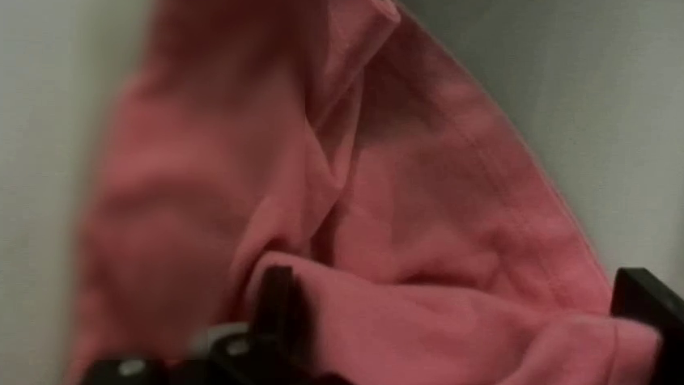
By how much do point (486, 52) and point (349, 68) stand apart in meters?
0.06

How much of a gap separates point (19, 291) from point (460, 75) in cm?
16.1

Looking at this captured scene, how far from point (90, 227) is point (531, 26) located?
0.525 ft

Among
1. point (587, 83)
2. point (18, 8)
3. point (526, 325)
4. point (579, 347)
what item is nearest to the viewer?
point (579, 347)

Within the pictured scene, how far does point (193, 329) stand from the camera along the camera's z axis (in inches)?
6.91

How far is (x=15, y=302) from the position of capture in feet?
0.64

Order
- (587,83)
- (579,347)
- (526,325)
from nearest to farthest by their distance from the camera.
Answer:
1. (579,347)
2. (526,325)
3. (587,83)

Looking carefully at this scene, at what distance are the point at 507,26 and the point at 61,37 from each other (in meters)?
0.15

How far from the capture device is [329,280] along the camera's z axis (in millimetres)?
164

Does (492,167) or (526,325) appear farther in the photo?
(492,167)

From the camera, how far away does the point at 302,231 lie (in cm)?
17.6

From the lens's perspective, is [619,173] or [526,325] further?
[619,173]

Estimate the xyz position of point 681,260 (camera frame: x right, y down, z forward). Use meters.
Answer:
(0.124, 0.025, 0.216)

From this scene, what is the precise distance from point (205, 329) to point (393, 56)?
0.10 m

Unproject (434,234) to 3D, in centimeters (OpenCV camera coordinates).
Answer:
(3.0, 1.4, 19.3)

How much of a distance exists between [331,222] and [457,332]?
52 mm

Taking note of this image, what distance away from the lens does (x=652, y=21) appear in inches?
8.18

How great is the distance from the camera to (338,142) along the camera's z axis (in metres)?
0.19

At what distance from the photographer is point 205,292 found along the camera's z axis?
0.571ft

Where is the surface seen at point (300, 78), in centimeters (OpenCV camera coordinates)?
(-1.2, -3.4, 17.9)

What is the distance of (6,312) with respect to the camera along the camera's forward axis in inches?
7.68

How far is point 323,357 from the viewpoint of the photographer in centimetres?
15.4

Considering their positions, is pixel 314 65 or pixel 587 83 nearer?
pixel 314 65
